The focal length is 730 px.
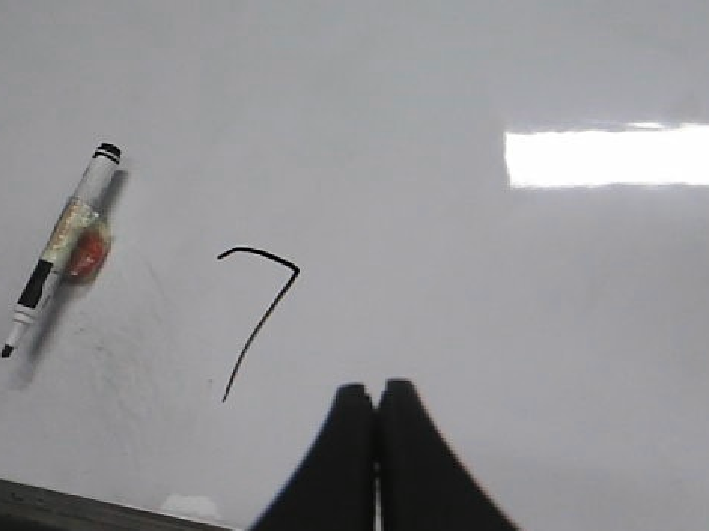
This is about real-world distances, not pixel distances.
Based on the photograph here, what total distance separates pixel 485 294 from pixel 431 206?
58 mm

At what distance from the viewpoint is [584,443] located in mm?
323

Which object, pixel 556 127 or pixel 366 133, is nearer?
pixel 556 127

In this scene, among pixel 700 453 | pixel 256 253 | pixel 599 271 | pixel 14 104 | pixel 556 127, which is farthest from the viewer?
pixel 14 104

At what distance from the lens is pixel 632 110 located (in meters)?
0.369

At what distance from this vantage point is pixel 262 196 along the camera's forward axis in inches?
16.95

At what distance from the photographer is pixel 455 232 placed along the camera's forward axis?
1.248ft

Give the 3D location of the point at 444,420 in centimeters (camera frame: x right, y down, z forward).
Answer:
(4.3, 7.3, 34.9)

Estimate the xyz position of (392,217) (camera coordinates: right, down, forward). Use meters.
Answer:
(0.020, -0.026, 0.396)

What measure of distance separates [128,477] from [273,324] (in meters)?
0.109

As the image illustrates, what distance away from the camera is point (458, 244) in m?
0.377

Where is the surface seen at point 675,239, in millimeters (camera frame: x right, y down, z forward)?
(149, -12, 339)

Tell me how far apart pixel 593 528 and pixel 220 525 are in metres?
0.176

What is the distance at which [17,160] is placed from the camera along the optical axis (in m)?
0.505

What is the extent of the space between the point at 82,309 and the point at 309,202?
15.2 centimetres

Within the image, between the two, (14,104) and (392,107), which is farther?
(14,104)

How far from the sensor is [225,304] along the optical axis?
0.413 meters

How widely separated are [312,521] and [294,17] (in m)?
0.437

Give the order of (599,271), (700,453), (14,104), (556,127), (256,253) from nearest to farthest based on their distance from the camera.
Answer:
(700,453) → (599,271) → (556,127) → (256,253) → (14,104)

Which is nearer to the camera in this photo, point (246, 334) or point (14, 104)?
point (246, 334)

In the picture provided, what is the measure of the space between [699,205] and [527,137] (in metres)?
0.091

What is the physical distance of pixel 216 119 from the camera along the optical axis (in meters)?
0.463

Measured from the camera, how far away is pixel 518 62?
0.402m
